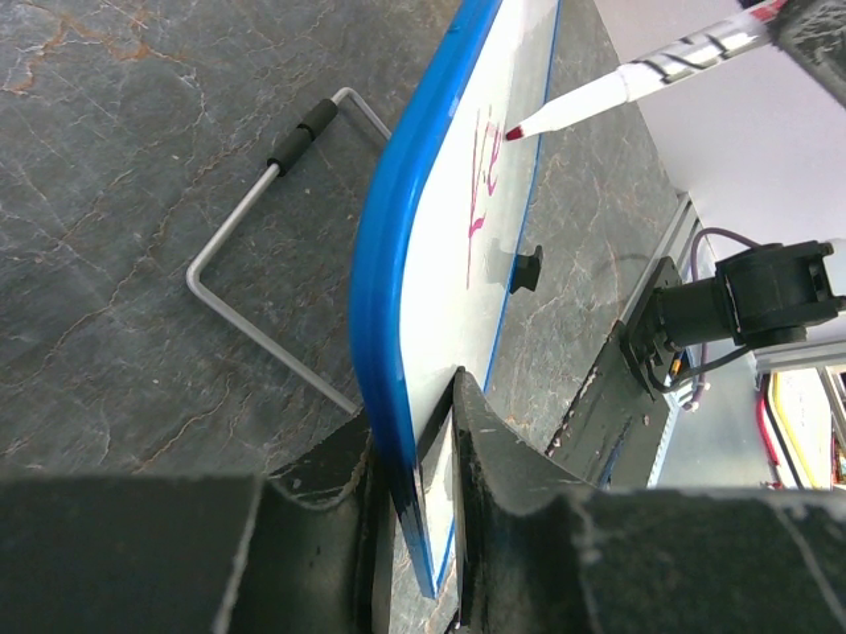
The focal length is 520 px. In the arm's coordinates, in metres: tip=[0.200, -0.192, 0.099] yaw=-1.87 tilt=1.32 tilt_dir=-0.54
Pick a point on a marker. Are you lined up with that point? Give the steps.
Marker: pixel (694, 53)
Spot straight below the gripper: (269, 424)
Offset right in the picture ≈ 0.022 m
Offset up in the picture ≈ 0.078 m
Picture right, in the arm's axes = (cos(yaw), sin(yaw)) = (cos(-1.87), sin(-1.87)) = (-0.295, -0.956)
Picture up, in the arm's axes = (-sin(yaw), cos(yaw)) = (0.956, -0.295)
Move = offset right × picture right + offset up × picture up = 0.022 × (-0.295, -0.956) + 0.078 × (0.956, -0.295) = (0.068, -0.044) m
Target = tip + move = (0.200, -0.192) + (0.068, -0.044) = (0.268, -0.236) m
Length of the move = √(0.068² + (-0.044)²) = 0.081 m
Lined up (within 0.02 m)? 0.081 ≥ 0.02, so no
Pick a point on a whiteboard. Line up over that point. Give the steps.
Whiteboard: pixel (451, 188)
Spot straight below the gripper: (269, 424)
Offset right in the picture ≈ -0.044 m (measured in the arm's xy plane; from this camera angle, the point appears right of the landing spot)
Offset up in the picture ≈ 0.018 m
Picture right, in the arm's axes = (cos(yaw), sin(yaw)) = (cos(-1.87), sin(-1.87)) = (-0.295, -0.956)
Picture up, in the arm's axes = (-sin(yaw), cos(yaw)) = (0.956, -0.295)
Move = offset right × picture right + offset up × picture up = -0.044 × (-0.295, -0.956) + 0.018 × (0.956, -0.295) = (0.030, 0.037) m
Target = tip + move = (0.200, -0.192) + (0.030, 0.037) = (0.230, -0.155) m
Length of the move = √(0.030² + 0.037²) = 0.048 m
Lined up to begin with (within 0.02 m)? 0.048 ≥ 0.02, so no
